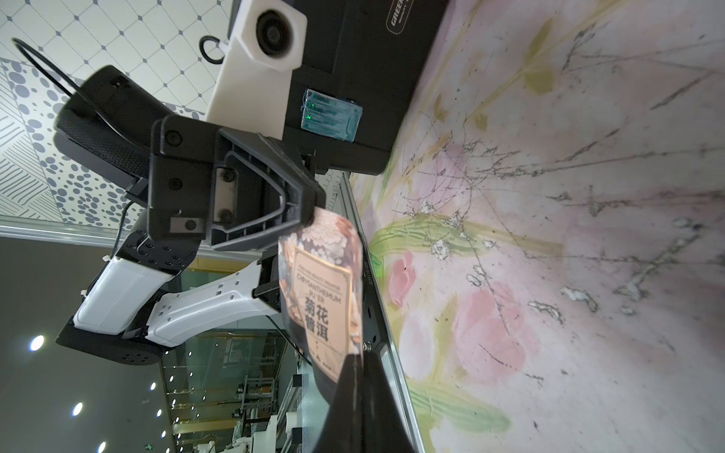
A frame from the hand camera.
(1) Depth reading at pixel column 658, row 47?
[A] 4.7 inches [B] 9.8 inches
Solution: A
(2) What's the camera depth reading for pixel column 589, row 175?
[A] 3.3 inches [B] 5.4 inches [C] 8.8 inches
Solution: B
(3) Taking depth into account, what's the distance between pixel column 188, row 293 and pixel column 589, row 175?
[A] 17.9 inches [B] 36.2 inches
Solution: A
(4) Which one's nearer, pixel column 627, row 350 or pixel column 422, row 174?
[A] pixel column 422, row 174 [B] pixel column 627, row 350
Solution: B
